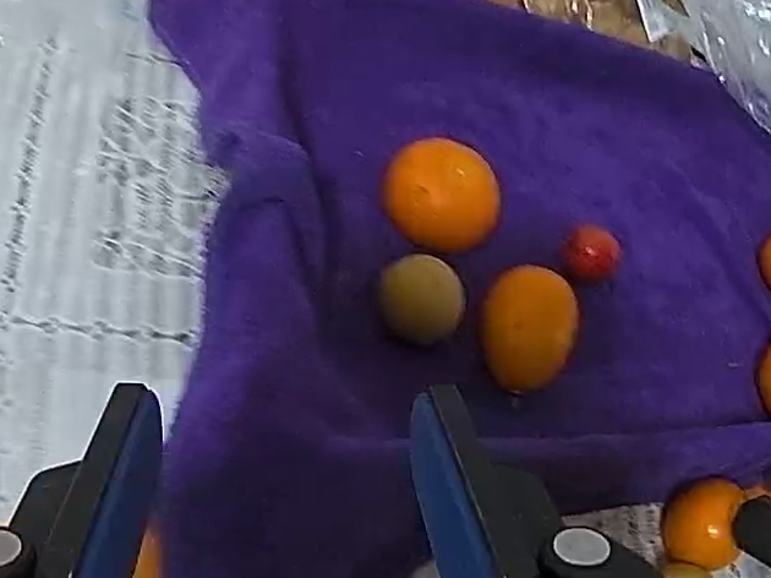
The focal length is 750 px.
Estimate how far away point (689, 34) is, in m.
0.363
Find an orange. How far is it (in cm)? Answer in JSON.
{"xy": [443, 195], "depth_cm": 24.5}
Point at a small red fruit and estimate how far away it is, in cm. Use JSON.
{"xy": [592, 255], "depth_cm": 26.3}
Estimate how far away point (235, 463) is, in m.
0.175
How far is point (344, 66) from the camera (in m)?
0.306
